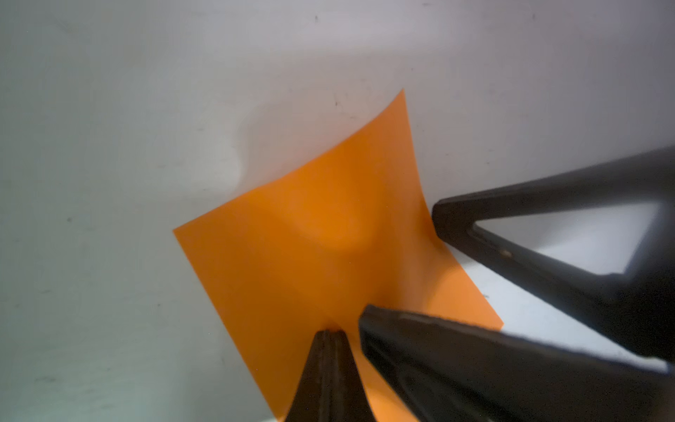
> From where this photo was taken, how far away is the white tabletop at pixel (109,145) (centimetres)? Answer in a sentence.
The white tabletop at pixel (109,145) is at a depth of 7.8 centimetres.
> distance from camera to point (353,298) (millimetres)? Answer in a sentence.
The camera sees point (353,298) at a depth of 96 millimetres.
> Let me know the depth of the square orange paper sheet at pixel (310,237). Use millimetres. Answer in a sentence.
From where the picture was taken, the square orange paper sheet at pixel (310,237) is about 92 millimetres away.
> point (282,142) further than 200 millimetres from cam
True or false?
false
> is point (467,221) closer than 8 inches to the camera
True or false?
true
